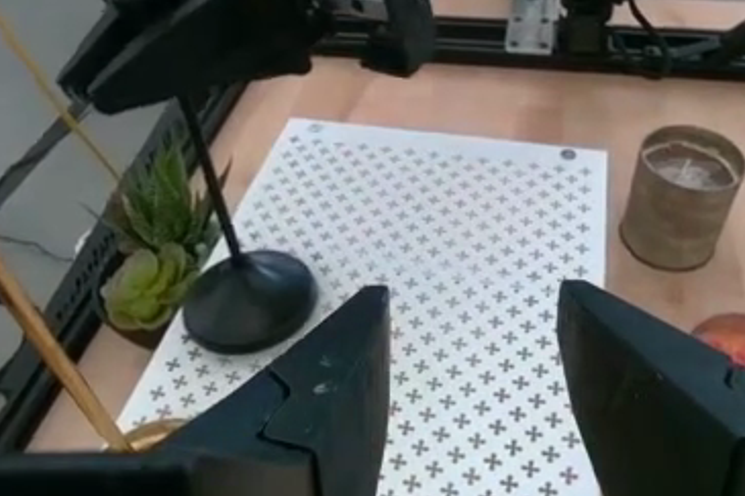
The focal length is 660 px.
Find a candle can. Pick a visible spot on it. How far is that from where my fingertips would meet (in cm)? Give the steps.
Where the fingertips would meet: at (468, 305), depth ≈ 11.0 cm
Candle can: at (690, 170), depth ≈ 49.4 cm
Ahead = object depth - fingertip depth = 49.4 - 11.0 = 38.4 cm
Right of the fingertips ≈ 20.2 cm
Down from the fingertips ≈ -3.3 cm
Total distance = √(ahead² + right² + down²) = √(38.4² + 20.2² + (-3.3)²) = 43.5 cm
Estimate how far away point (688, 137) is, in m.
0.509
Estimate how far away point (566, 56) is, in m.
0.723
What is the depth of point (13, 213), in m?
1.861
